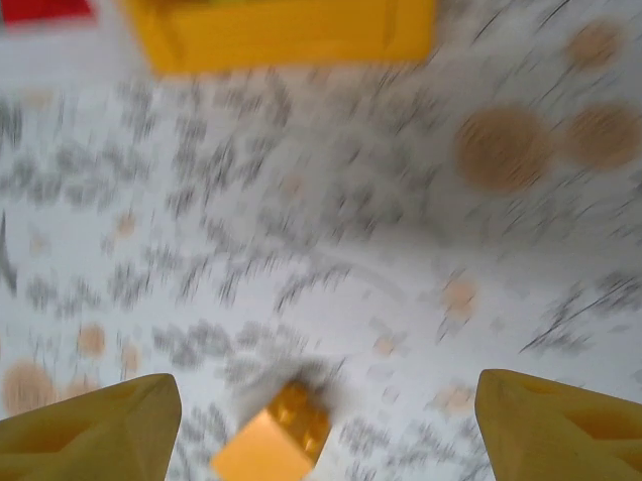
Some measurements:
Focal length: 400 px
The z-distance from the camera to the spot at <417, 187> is 18 centimeters.
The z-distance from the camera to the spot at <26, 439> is 7 centimeters.
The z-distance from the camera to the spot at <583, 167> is 16 centimeters.
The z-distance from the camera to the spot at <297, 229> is 19 centimeters.
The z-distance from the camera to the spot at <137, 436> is 7 centimeters.
